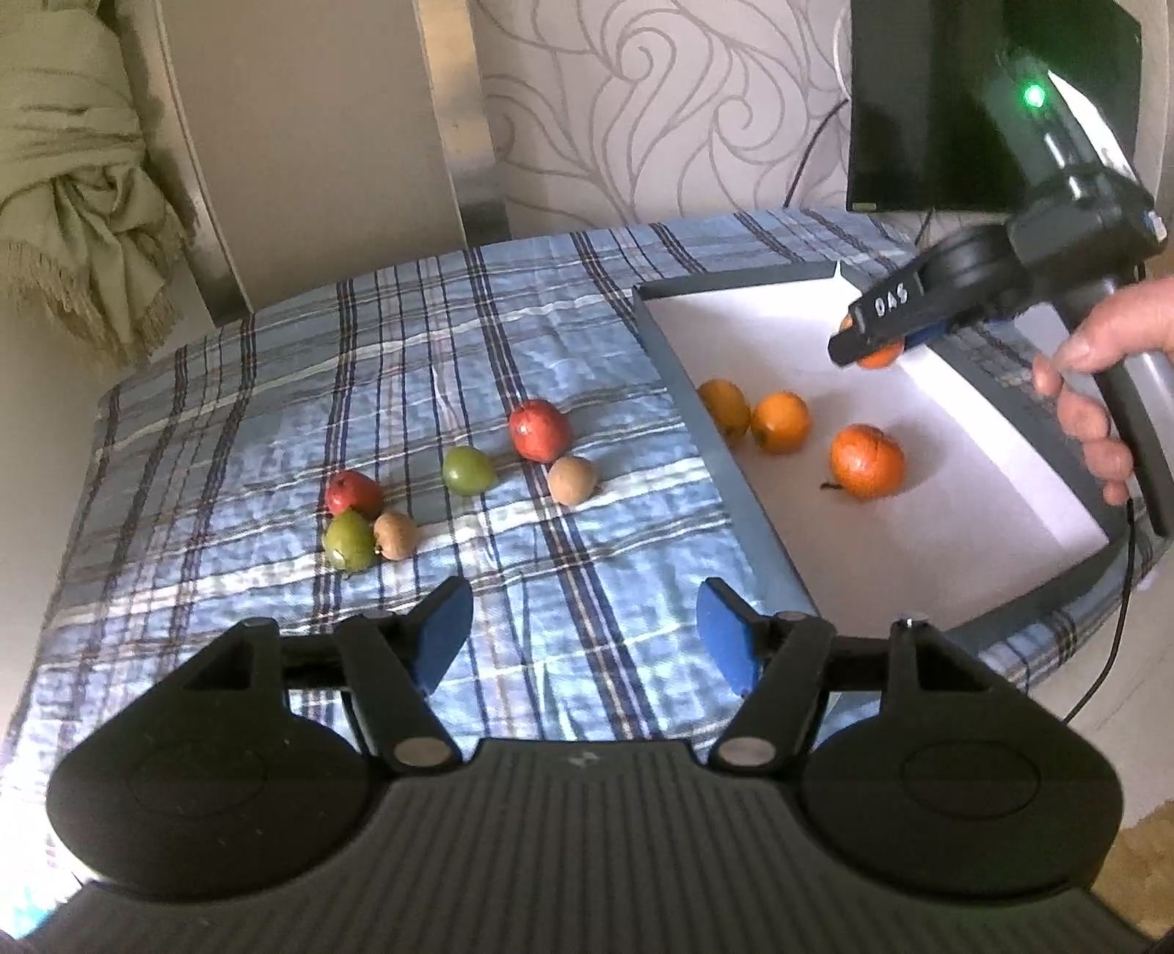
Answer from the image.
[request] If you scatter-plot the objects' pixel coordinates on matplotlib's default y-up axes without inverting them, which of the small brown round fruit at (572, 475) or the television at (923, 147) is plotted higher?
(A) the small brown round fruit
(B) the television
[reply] (A)
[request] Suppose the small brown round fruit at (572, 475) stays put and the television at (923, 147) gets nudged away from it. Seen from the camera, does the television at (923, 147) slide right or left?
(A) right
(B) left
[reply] (A)
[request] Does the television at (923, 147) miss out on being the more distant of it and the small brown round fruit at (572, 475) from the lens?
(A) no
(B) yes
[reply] (A)
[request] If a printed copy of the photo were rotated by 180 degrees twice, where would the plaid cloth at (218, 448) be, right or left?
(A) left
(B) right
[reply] (A)
